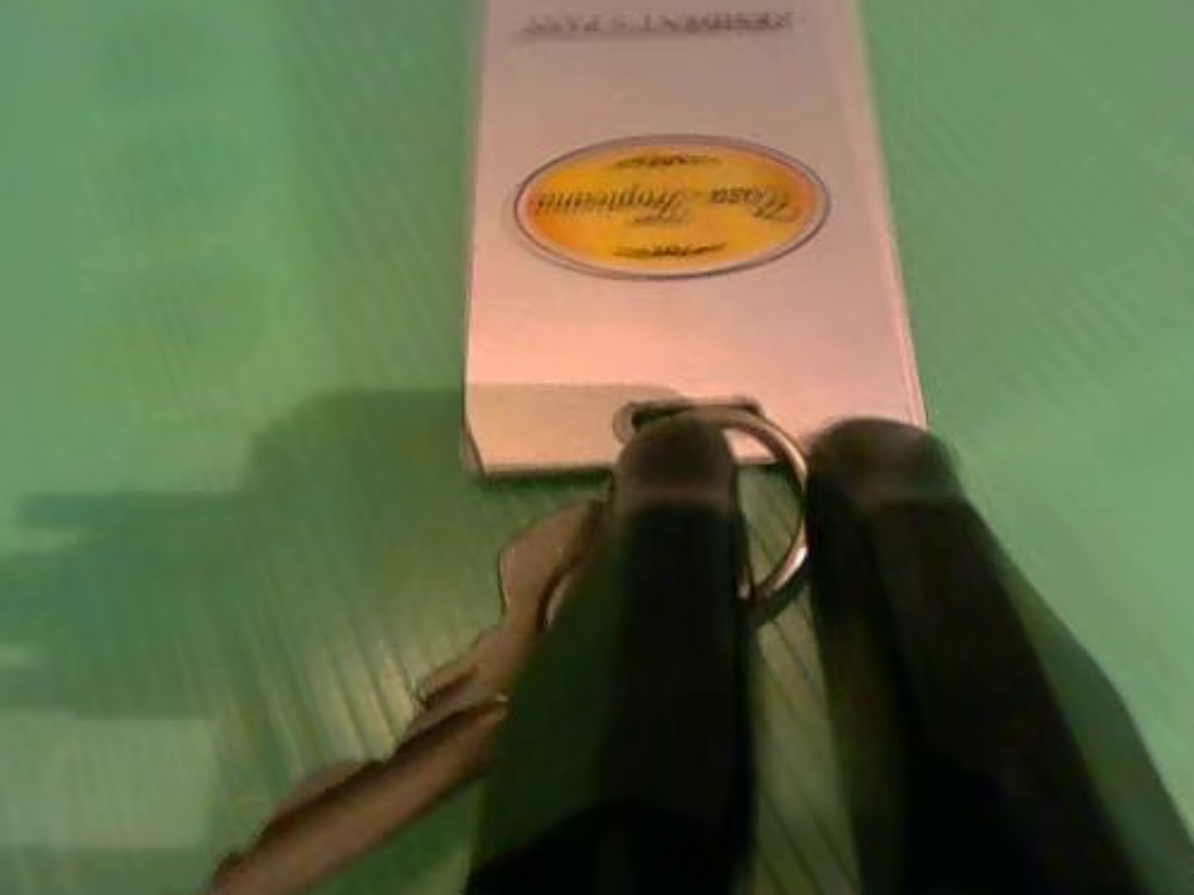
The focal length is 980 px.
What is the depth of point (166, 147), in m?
0.12
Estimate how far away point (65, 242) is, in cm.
11.7
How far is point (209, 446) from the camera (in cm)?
10.6
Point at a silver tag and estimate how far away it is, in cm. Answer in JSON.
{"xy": [671, 187], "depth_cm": 11.4}
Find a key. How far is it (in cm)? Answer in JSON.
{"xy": [381, 819], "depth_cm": 8.7}
